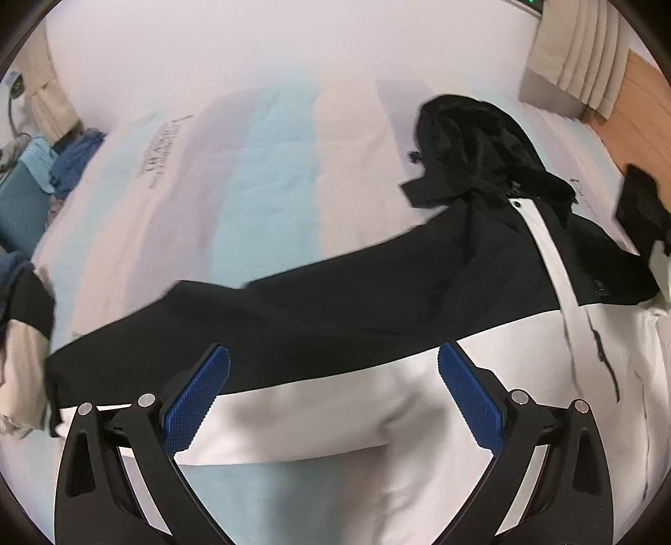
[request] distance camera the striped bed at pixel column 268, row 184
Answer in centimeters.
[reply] 38.0 centimeters
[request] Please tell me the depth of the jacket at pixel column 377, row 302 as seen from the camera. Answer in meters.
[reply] 0.244 meters
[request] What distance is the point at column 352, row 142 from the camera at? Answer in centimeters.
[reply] 42.8 centimeters
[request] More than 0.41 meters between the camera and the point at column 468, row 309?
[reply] no
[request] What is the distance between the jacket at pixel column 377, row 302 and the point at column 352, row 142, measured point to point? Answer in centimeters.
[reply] 32.7 centimeters
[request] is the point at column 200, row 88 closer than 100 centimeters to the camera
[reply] yes
